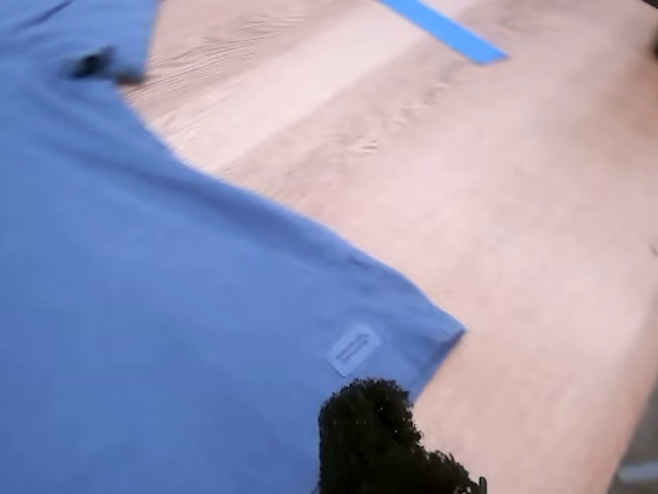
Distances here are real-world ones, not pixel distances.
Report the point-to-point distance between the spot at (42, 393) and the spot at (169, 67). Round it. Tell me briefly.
~25 centimetres

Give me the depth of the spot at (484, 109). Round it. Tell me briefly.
The spot at (484, 109) sits about 40 centimetres away.

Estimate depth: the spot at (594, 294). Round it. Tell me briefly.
About 34 centimetres from the camera.

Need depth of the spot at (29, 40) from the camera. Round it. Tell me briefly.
About 35 centimetres.

